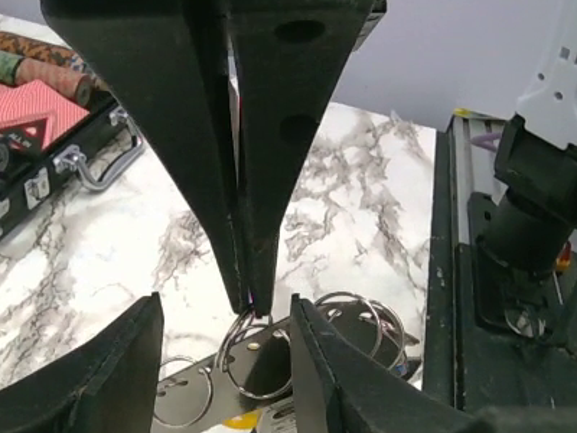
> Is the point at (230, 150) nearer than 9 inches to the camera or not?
Yes.
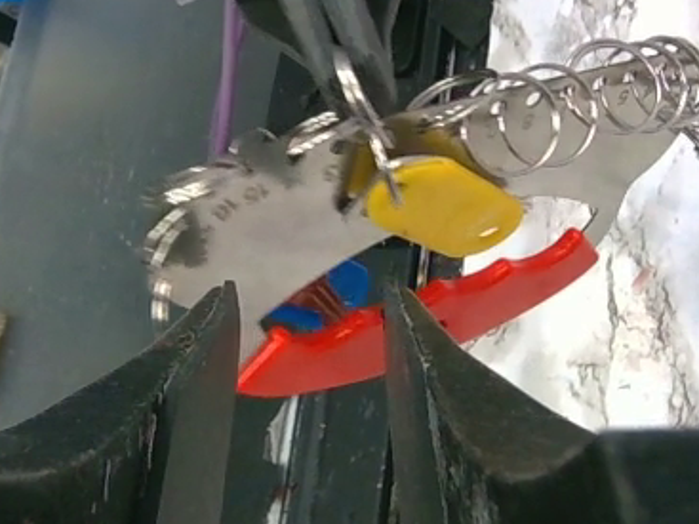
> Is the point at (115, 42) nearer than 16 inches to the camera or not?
No.
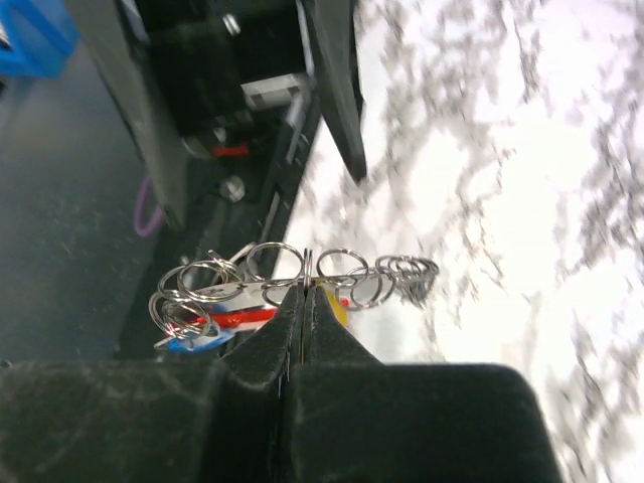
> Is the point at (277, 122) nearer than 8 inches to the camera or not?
No.
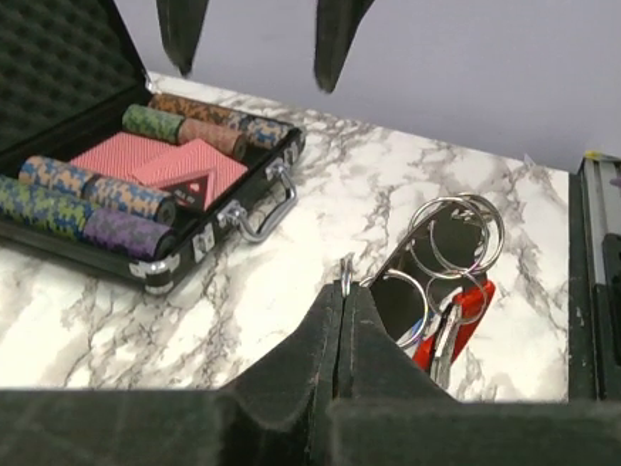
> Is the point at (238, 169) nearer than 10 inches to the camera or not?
No.
